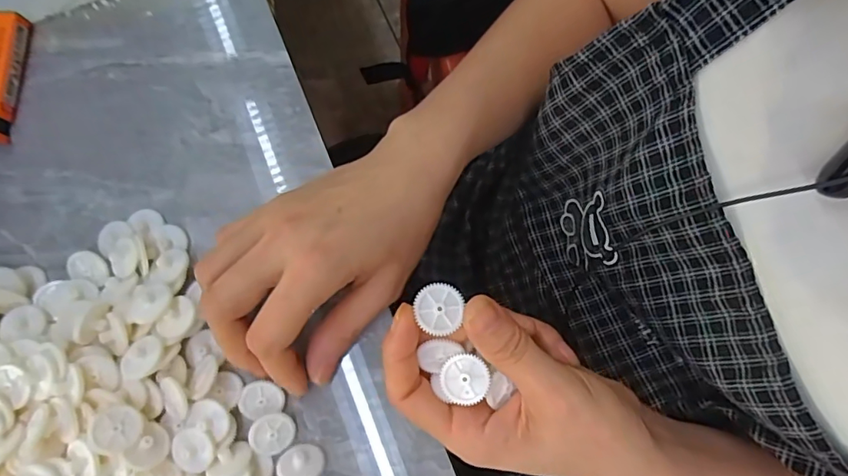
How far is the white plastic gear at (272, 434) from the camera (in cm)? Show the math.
Endpoints: (247, 434), (295, 434)
Real size ≈ 2.4 cm
Size in the image = 295 - 247 = 48 px
Focal length ≈ 500 px
Depth = focal length · real size / size in the image = 500 · 2.4 / 48 = 25.0 cm
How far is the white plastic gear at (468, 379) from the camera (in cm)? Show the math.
Endpoints: (464, 353), (464, 406)
Real size ≈ 2.3 cm
Size in the image = 406 - 353 = 53 px
Depth = focal length · real size / size in the image = 500 · 2.3 / 53 = 21.7 cm
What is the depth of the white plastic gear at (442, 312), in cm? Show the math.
Endpoints: (439, 282), (439, 337)
Real size ≈ 2.3 cm
Size in the image = 337 - 282 = 55 px
Depth = focal length · real size / size in the image = 500 · 2.3 / 55 = 20.9 cm
